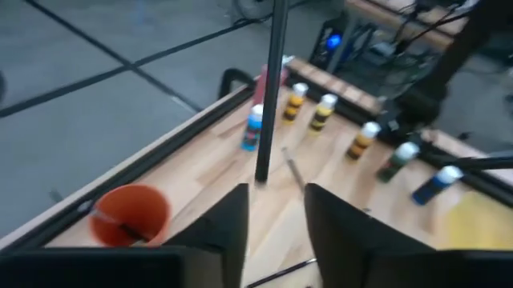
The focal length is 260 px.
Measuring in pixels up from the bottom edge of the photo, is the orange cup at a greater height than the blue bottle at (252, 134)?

No

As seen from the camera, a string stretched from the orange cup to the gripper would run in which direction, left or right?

Right

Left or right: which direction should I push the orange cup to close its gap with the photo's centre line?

Right

